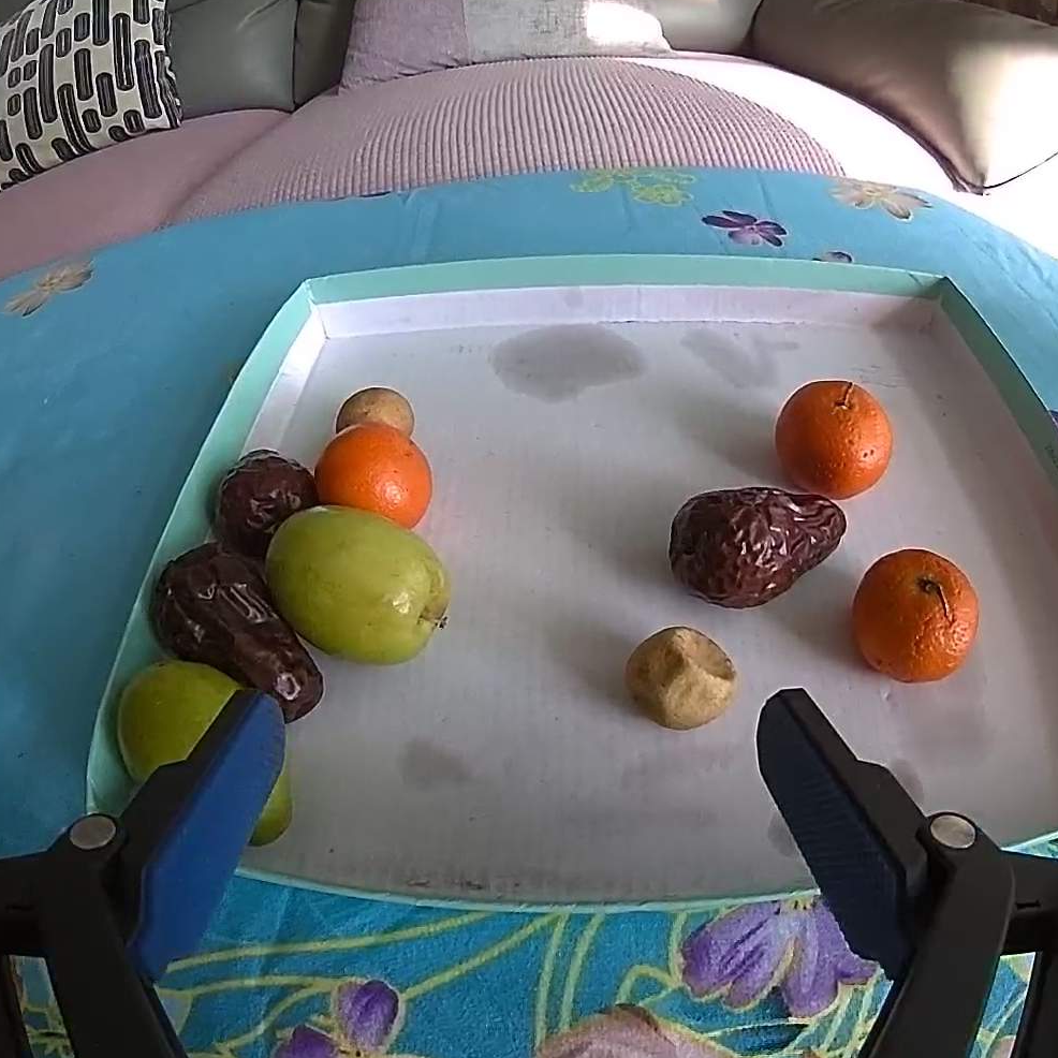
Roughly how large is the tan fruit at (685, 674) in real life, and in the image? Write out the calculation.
True size ≈ 2.4 cm
Endpoints: (645, 715), (717, 643)
Size in the image = √((717 - 645)² + (715 - 643)²) = 102 px
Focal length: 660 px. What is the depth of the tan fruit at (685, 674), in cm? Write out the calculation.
Depth = focal length × true size / size in the image = 660 × 2.4 / 102 = 15.5 cm
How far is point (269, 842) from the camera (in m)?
0.142
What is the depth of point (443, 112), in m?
0.498
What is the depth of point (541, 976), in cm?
11.9
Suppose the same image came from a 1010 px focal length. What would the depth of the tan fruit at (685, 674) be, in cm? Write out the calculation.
Depth = focal length × true size / size in the image = 1010 × 2.4 / 102 = 23.8 cm
